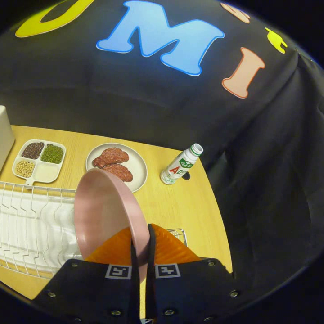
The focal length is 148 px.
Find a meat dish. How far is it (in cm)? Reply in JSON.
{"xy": [118, 166], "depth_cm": 46.8}
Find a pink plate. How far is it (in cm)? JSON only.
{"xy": [103, 211], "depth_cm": 21.5}
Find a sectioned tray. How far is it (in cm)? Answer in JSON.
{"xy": [40, 161], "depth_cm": 36.3}
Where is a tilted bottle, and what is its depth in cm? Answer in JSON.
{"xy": [180, 166], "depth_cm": 43.9}
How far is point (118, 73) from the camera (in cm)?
36.8
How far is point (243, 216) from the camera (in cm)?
66.0
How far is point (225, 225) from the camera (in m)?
0.75
